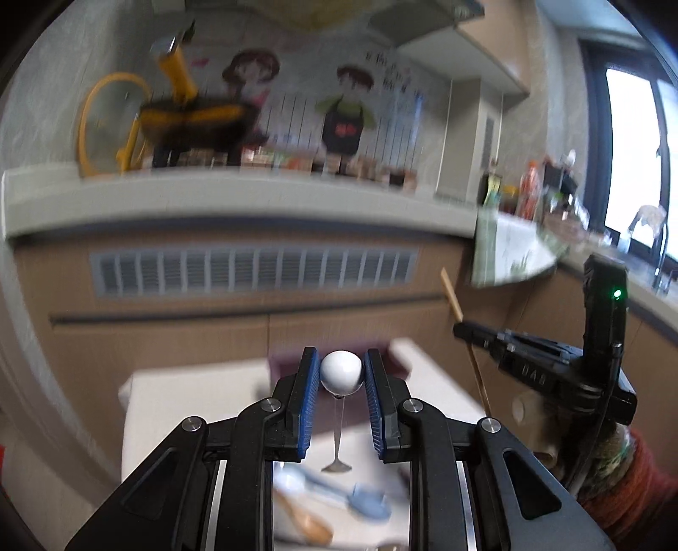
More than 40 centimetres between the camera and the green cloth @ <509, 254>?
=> yep
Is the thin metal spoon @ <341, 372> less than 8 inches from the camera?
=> yep
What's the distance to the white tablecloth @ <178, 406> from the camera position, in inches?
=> 12.6 inches
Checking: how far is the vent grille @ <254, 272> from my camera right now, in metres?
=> 0.390 metres
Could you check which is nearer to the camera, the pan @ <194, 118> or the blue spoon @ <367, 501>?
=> the blue spoon
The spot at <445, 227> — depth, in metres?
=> 0.487 metres
